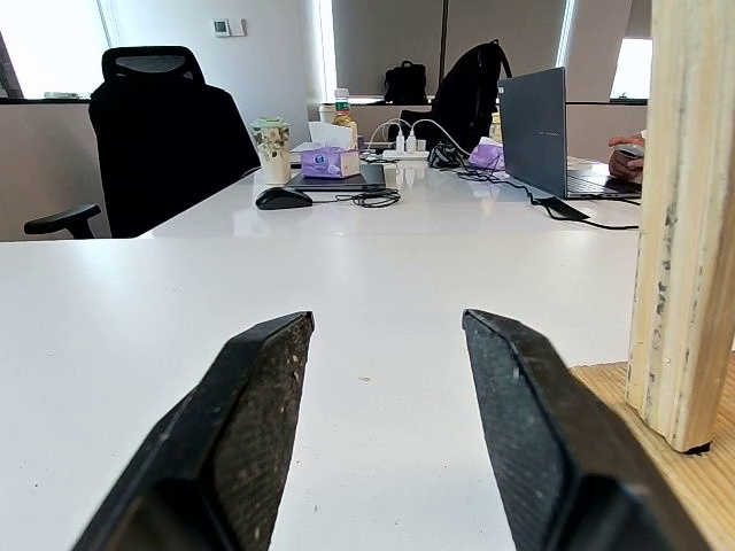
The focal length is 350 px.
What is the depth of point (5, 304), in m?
0.335
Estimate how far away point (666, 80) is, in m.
0.131
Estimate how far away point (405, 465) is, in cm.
18.2
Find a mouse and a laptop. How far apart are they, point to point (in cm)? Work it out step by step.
Mouse: pixel (281, 199), depth ≈ 65.5 cm
Laptop: pixel (551, 131), depth ≈ 69.5 cm
Offset in the image plane ≈ 54.5 cm
Depth offset = 69.5 - 65.5 = 4.0 cm
Straight-line distance = √(offset in the image plane² + depth offset²) = √(54.5² + 4.0²) = 54.6 cm
